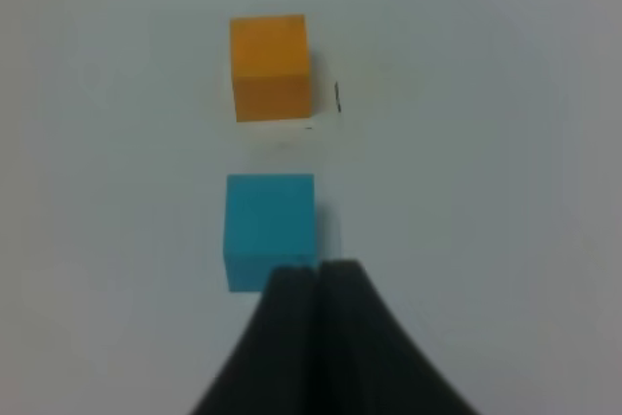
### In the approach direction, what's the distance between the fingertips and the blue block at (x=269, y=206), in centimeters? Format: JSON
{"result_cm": 22.0}

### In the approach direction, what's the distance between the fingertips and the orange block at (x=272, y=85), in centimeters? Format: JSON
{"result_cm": 28.3}

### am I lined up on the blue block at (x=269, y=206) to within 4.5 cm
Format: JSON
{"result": false}

